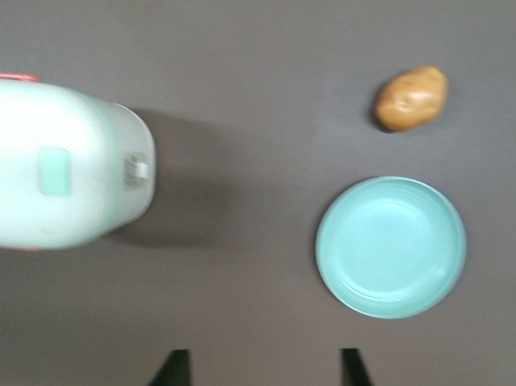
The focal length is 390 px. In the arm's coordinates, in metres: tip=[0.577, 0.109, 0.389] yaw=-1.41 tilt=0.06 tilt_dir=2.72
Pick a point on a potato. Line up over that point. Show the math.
Potato: at (411, 98)
Spot straight below the gripper: (296, 212)
Gap right in the image: about 0.141 m
Gap up in the image: about 0.144 m
Image right, in the arm's axes = (cos(yaw), sin(yaw)) = (cos(-1.41), sin(-1.41)) = (0.160, -0.987)
Image up, in the arm's axes = (-sin(yaw), cos(yaw)) = (0.987, 0.160)
Move = gap right * image right + gap up * image up = 0.141 * (0.160, -0.987) + 0.144 * (0.987, 0.160) = (0.165, -0.116) m
Target = tip + move = (0.577, 0.109) + (0.165, -0.116) = (0.742, -0.007) m
Distance to move = sqrt(0.165^2 + (-0.116)^2) = 0.202 m
Lined up to begin with (within 0.02 m)? 0.202 >= 0.02, so no
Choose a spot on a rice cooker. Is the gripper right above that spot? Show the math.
Rice cooker: at (54, 178)
Spot straight below the gripper: (296, 212)
Gap right in the image: about -0.217 m
Gap up in the image: about 0.064 m
Image right, in the arm's axes = (cos(yaw), sin(yaw)) = (cos(-1.41), sin(-1.41)) = (0.160, -0.987)
Image up, in the arm's axes = (-sin(yaw), cos(yaw)) = (0.987, 0.160)
Move = gap right * image right + gap up * image up = -0.217 * (0.160, -0.987) + 0.064 * (0.987, 0.160) = (0.028, 0.224) m
Target = tip + move = (0.577, 0.109) + (0.028, 0.224) = (0.605, 0.333) m
Distance to move = sqrt(0.028^2 + 0.224^2) = 0.226 m
Lined up (within 0.02 m)? 0.226 >= 0.02, so no
